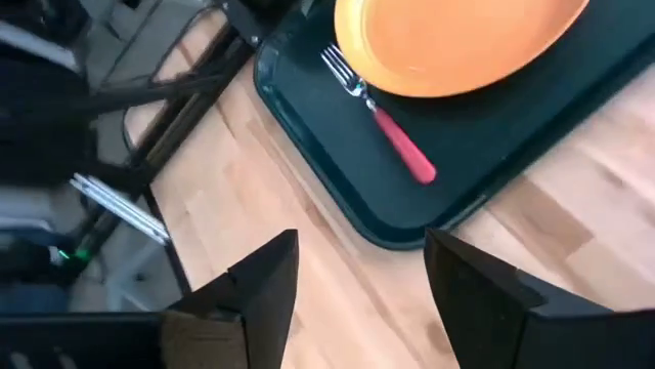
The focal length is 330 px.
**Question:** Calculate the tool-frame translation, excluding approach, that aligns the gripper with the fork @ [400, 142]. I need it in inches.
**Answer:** It's 2.3 inches right and 0.9 inches down.

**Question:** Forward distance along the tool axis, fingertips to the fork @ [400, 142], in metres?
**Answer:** 0.239 metres along the approach axis.

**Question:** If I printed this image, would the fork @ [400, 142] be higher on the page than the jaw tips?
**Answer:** Yes.

